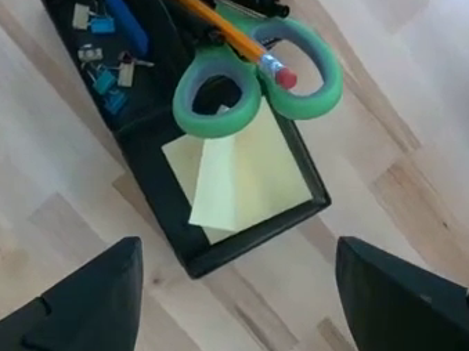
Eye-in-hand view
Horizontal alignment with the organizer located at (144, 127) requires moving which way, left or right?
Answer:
left
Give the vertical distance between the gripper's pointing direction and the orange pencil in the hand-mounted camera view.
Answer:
up by 3.9 cm
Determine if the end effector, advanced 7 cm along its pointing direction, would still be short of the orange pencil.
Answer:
yes
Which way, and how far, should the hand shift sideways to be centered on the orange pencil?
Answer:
right by 0.9 cm
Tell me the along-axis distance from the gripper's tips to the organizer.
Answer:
roughly 19.9 cm
